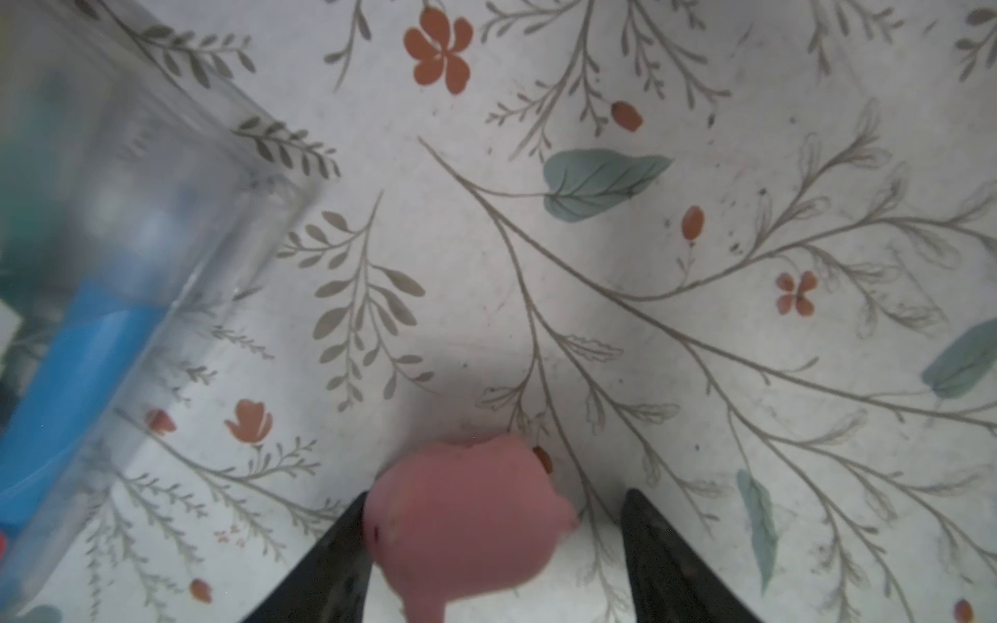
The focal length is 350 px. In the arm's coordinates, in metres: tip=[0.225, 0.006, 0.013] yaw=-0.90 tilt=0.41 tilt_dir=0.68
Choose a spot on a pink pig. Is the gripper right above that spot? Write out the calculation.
Pink pig: pixel (465, 513)
Where the gripper would land: (496, 514)
Gap right in the picture: about -0.006 m
Gap up in the picture: about 0.013 m
Picture right, in the arm's axes = (cos(yaw), sin(yaw)) = (cos(-0.90), sin(-0.90)) = (0.622, -0.783)
Picture up, in the arm's axes = (-sin(yaw), cos(yaw)) = (0.783, 0.622)
Move = gap right * picture right + gap up * picture up = -0.006 * (0.622, -0.783) + 0.013 * (0.783, 0.622) = (0.006, 0.013) m
Goal = tip + move = (0.225, 0.006) + (0.006, 0.013) = (0.231, 0.019) m
Distance to move = sqrt(0.006^2 + 0.013^2) = 0.014 m
Lined up (within 0.02 m)? 0.014 < 0.02, so yes
